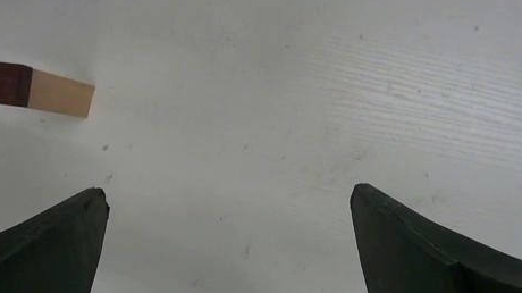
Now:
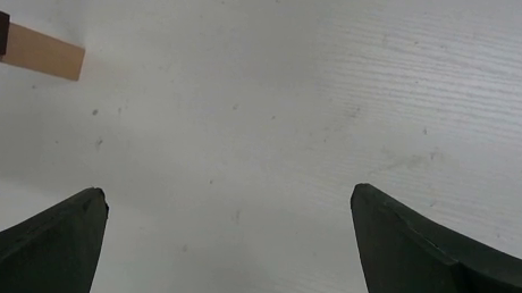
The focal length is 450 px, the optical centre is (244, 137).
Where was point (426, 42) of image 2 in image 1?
[428, 91]
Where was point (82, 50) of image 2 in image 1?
[92, 87]
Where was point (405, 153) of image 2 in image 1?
[408, 195]
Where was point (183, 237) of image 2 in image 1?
[192, 272]
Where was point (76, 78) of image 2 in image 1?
[86, 115]
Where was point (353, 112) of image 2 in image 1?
[359, 156]
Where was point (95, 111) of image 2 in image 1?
[106, 147]
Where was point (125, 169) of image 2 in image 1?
[135, 205]
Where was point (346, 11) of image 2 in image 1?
[353, 59]
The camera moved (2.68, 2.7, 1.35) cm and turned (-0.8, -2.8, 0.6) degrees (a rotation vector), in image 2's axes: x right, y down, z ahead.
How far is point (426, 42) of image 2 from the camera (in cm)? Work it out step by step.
Match in image 1: (428, 91)
Lens distortion: small
With the camera's turn undone = (428, 91) rotated by (0.8, 2.8, -0.6) degrees = (454, 81)
Shift in y = 81 - 42 = 39 px
Pixels from centre = 81 - 137 = -56 px
Depth = (focal length · move down - pixels from centre · move ahead) / shift = (450 · 2.7 - (-56) · 1.35) / 39 = (1215 - (-75.6)) / 39 = 1290.6 / 39 = 33.1 cm
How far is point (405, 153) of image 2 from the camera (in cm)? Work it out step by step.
Match in image 1: (408, 195)
Lens distortion: small
With the camera's turn undone = (408, 195) rotated by (0.8, 2.8, -0.6) degrees = (434, 188)
Shift in y = 188 - 153 = 35 px
Pixels from centre = 188 - 137 = 51 px
Depth = (focal length · move down - pixels from centre · move ahead) / shift = (450 · 2.7 - 51 · 1.35) / 35 = (1215 - 68.85) / 35 = 1146.15 / 35 = 32.7 cm
